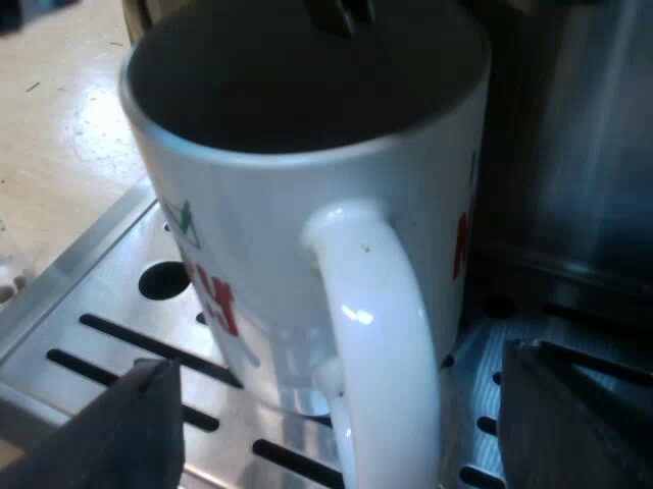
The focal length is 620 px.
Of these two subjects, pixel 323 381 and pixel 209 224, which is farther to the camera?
pixel 323 381

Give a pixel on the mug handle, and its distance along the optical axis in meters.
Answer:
(380, 336), 0.106 meters

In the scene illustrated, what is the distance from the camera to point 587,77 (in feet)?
0.534

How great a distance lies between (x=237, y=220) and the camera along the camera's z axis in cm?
12.3

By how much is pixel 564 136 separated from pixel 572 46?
0.027 m

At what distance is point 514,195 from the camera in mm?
198

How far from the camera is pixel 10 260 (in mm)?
287

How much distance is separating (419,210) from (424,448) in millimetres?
50

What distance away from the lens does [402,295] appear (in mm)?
109

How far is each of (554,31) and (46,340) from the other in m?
0.180

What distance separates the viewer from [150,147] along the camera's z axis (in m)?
0.123

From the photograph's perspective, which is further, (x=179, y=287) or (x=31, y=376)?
(x=179, y=287)

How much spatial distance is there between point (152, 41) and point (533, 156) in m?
0.111

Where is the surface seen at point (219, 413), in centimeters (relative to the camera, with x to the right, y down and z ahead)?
(-3.4, 4.6, 18.4)

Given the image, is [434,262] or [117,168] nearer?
[434,262]

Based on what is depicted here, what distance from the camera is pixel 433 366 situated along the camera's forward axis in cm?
10.8

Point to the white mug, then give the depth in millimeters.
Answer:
(295, 213), 120 millimeters

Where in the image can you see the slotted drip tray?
(71, 307)

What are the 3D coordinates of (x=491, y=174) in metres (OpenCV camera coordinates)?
(0.049, -0.026, 0.197)

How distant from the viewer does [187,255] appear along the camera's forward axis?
0.478 ft
